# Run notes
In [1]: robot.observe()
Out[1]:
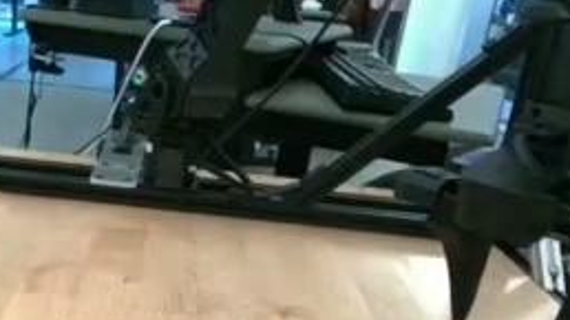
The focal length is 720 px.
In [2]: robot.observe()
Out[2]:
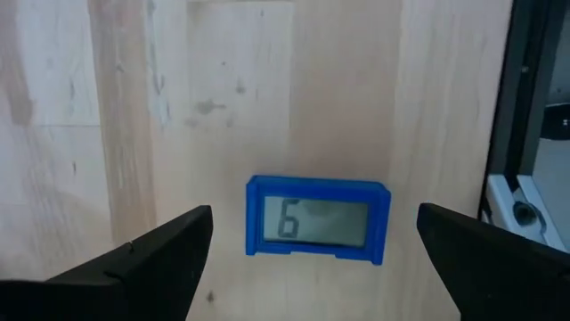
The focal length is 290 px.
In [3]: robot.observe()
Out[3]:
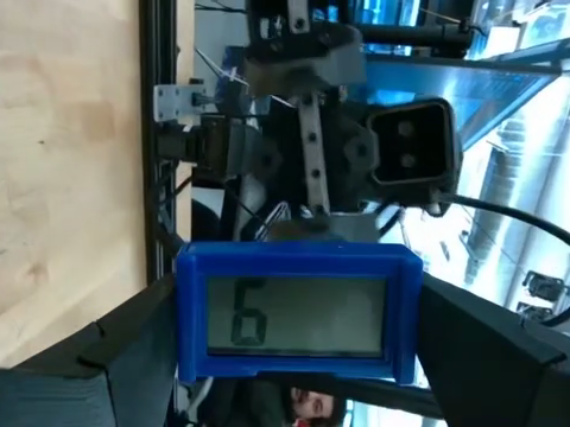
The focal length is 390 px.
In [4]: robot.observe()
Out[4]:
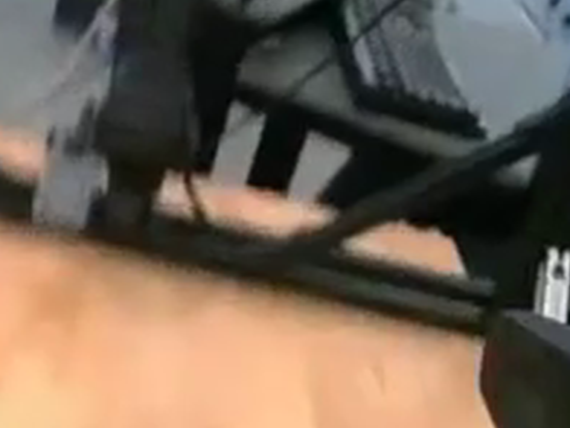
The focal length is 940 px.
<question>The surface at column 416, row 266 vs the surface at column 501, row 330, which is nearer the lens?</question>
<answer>The surface at column 501, row 330</answer>
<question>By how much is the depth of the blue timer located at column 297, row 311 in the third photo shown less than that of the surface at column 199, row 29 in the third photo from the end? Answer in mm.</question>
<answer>28mm</answer>
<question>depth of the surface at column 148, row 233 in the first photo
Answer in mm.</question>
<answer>Approximately 681mm</answer>
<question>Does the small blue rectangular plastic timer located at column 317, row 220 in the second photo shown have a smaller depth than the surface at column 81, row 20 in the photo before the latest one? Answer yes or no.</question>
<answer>Yes</answer>
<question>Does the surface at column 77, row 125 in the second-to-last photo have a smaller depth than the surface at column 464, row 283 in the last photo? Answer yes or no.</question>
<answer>Yes</answer>
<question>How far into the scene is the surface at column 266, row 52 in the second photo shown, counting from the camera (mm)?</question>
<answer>Approximately 128mm</answer>
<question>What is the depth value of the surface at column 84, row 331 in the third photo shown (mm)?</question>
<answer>Approximately 68mm</answer>
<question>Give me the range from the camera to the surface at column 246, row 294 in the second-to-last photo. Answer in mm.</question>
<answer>Approximately 99mm</answer>
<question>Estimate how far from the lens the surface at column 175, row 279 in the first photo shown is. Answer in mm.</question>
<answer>Approximately 589mm</answer>
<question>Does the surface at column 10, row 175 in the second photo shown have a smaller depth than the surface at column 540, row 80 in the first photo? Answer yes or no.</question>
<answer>Yes</answer>
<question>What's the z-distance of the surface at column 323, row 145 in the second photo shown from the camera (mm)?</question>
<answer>Approximately 133mm</answer>
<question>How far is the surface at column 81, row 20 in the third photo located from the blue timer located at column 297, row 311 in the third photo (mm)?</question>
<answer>Approximately 433mm</answer>
